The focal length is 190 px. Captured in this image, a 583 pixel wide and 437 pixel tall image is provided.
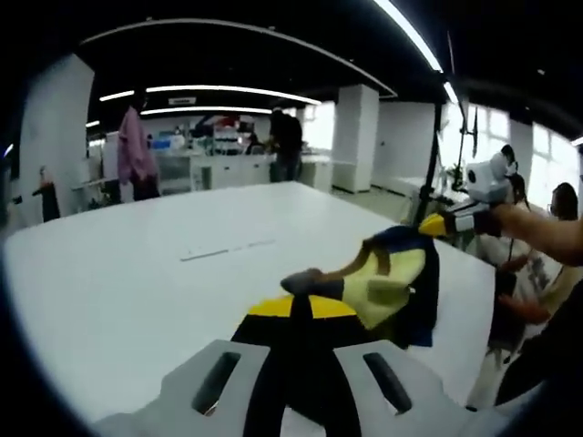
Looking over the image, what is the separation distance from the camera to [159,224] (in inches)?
21.08

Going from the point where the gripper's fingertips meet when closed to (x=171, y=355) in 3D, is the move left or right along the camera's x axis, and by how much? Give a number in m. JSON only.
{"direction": "left", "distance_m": 0.179}

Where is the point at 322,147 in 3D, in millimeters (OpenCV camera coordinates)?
(651, -1871, 5171)

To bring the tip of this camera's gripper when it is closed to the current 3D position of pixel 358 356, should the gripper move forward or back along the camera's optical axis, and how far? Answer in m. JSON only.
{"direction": "back", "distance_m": 0.070}

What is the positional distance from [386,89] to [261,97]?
12.000ft

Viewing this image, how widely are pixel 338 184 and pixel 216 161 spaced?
279.6cm

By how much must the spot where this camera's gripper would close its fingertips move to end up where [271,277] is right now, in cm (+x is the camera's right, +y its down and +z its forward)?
(-5.6, 7.6, 25.3)

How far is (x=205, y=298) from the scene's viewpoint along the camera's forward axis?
297 millimetres

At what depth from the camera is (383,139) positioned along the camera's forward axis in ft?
14.371

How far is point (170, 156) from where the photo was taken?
1764 millimetres

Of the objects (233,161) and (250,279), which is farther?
(233,161)

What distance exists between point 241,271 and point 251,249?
0.090 meters

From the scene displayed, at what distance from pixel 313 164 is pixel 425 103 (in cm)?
333.2

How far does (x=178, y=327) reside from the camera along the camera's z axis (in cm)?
22.3

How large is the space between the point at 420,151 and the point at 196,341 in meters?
4.886

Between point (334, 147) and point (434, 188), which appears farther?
point (334, 147)

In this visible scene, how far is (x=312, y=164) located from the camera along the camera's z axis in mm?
3007

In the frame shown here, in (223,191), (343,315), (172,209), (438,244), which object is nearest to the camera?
(343,315)

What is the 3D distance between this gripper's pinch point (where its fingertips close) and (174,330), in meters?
0.251

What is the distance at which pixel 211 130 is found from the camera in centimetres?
483.4

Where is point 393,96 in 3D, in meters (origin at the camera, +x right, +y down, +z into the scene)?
(2.412, -3.015, 3.846)

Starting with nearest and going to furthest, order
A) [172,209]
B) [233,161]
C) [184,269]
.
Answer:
[184,269] < [172,209] < [233,161]

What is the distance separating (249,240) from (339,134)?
14.666ft

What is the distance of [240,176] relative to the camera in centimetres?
234.6

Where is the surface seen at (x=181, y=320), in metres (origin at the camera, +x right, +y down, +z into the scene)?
(-0.193, 0.173, 0.239)

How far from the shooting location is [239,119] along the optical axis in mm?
5069
